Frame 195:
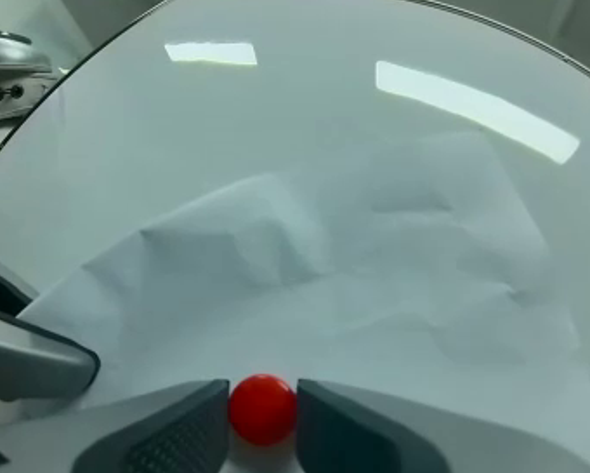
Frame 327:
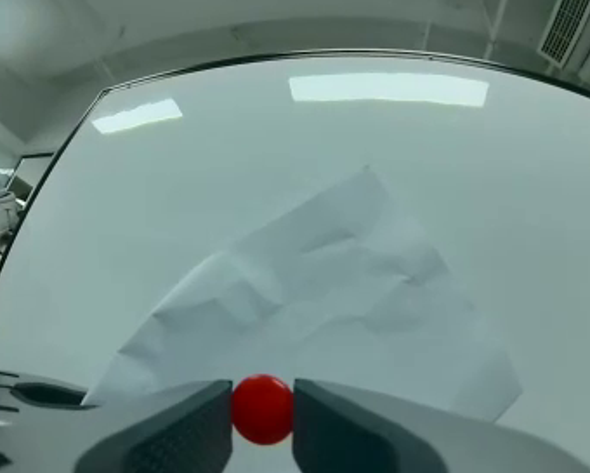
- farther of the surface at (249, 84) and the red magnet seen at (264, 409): The surface at (249, 84).
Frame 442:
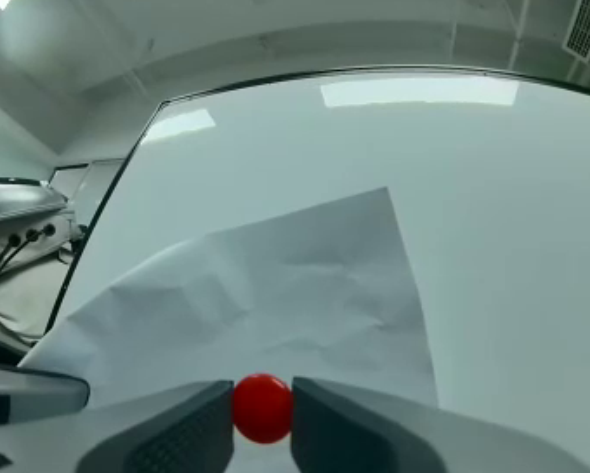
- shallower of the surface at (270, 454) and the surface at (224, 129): The surface at (270, 454).
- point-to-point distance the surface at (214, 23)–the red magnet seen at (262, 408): 255.1 cm.
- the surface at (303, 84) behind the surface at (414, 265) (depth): 16.8 cm.
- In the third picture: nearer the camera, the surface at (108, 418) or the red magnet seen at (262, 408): The surface at (108, 418).
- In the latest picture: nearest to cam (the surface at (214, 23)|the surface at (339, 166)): The surface at (339, 166).
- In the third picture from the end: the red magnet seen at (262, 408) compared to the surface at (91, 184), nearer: The red magnet seen at (262, 408).
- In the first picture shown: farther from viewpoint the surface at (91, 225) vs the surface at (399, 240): The surface at (91, 225).
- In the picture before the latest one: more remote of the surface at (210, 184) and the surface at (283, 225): The surface at (210, 184).
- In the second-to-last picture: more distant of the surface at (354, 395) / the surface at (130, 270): The surface at (130, 270).
